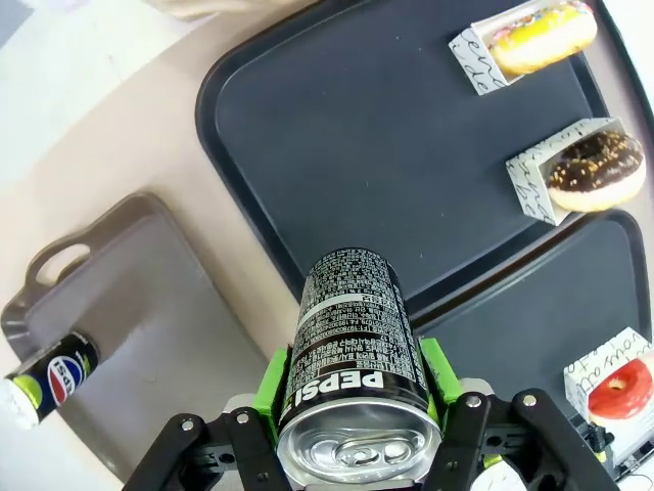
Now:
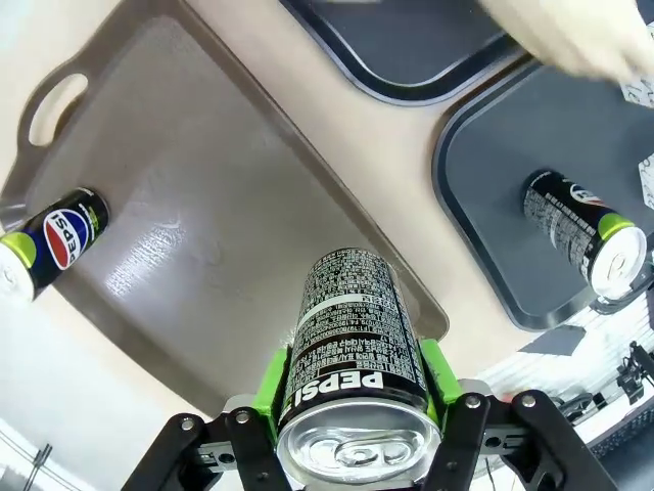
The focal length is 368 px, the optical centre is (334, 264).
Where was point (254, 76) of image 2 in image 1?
[228, 288]
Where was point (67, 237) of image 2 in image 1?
[66, 382]
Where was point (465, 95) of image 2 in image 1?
hidden
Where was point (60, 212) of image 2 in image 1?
[61, 359]
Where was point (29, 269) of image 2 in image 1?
[36, 409]
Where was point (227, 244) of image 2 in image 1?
[192, 404]
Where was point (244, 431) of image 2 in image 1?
on the gripper
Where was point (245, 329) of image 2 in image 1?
hidden
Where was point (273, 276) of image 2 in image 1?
hidden
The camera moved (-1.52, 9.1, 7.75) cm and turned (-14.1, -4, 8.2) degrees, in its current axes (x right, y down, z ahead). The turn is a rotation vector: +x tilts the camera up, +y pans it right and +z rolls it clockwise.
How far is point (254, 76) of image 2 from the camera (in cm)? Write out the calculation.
Same point in image 1: (228, 288)
Lens distortion: too large to triangulate
Depth ≈ 24.0 cm
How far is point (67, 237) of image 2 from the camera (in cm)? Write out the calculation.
Same point in image 1: (66, 382)
Lens distortion: too large to triangulate
Depth ≈ 22.5 cm
